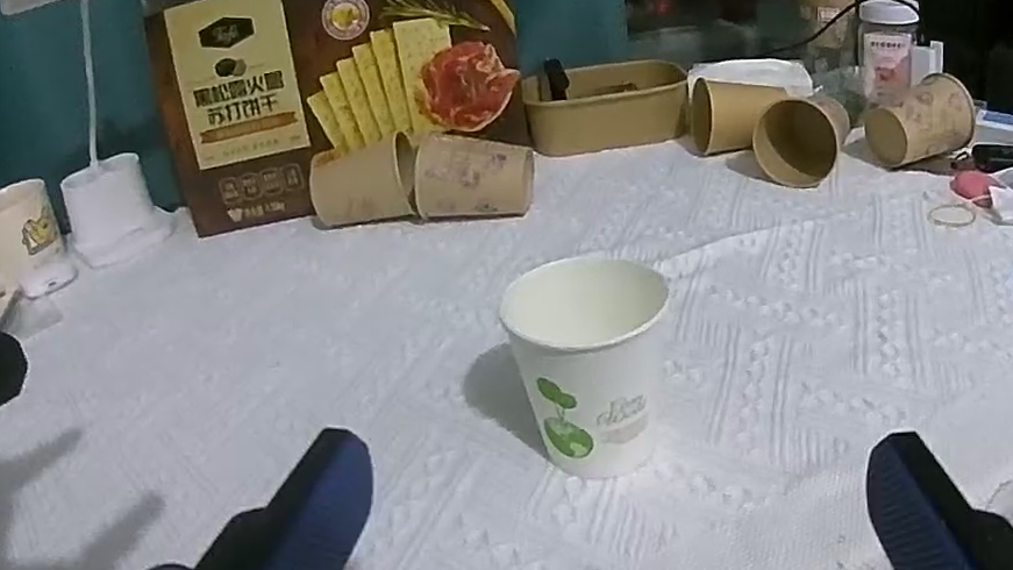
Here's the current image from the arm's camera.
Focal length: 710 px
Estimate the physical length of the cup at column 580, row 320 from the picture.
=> ~10.0 centimetres
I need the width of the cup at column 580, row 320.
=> ~6.0 centimetres
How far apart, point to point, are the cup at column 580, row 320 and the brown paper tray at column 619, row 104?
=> ~38.4 centimetres
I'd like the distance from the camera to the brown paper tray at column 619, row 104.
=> ~67.3 centimetres
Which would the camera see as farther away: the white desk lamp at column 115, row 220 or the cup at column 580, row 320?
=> the white desk lamp
